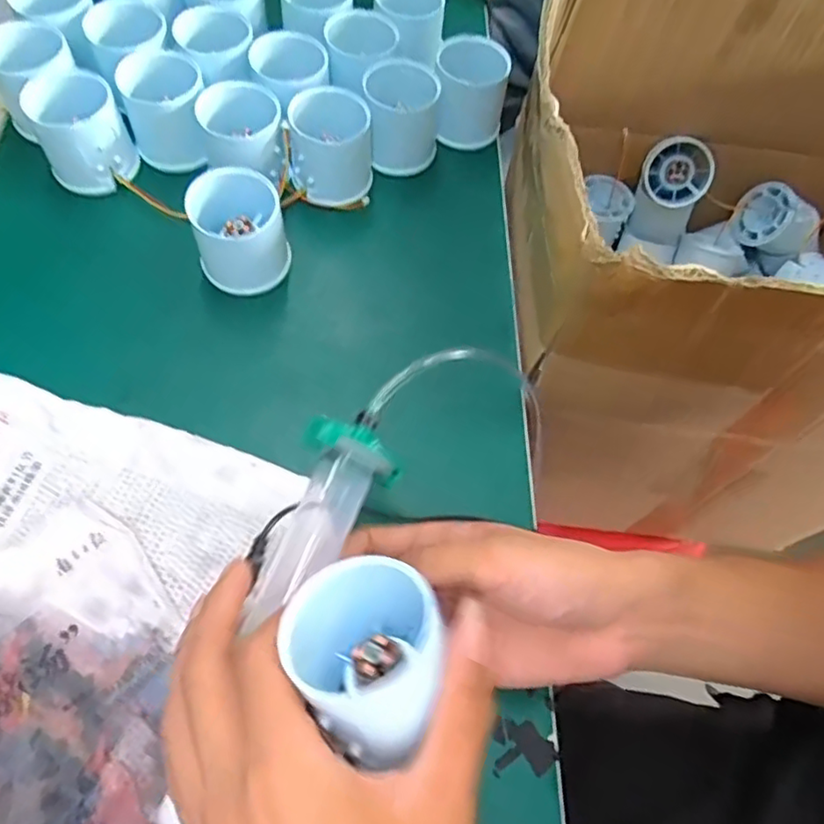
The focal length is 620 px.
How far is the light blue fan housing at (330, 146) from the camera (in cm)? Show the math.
Edge pixels: (329, 86), (329, 208)
Physical size ≈ 8.1 cm
Size in pixels = 208 - 86 = 122 px
Depth = focal length * physical size / size in pixels = 620 * 8.1 / 122 = 41.2 cm
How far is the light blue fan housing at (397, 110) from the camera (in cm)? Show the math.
Edge pixels: (401, 58), (401, 177)
Physical size ≈ 8.3 cm
Size in pixels = 177 - 58 = 119 px
Depth = focal length * physical size / size in pixels = 620 * 8.3 / 119 = 43.2 cm
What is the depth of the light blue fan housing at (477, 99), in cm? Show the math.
Edge pixels: (476, 35), (465, 151)
Physical size ≈ 8.3 cm
Size in pixels = sqrt((476 - 465)^2 + (151 - 35)^2) = 117 px
Depth = focal length * physical size / size in pixels = 620 * 8.3 / 117 = 44.0 cm
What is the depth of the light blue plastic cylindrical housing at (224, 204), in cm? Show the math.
Edge pixels: (223, 166), (252, 296)
Physical size ≈ 8.0 cm
Size in pixels = sqrt((252 - 223)^2 + (296 - 166)^2) = 133 px
Depth = focal length * physical size / size in pixels = 620 * 8.0 / 133 = 37.3 cm
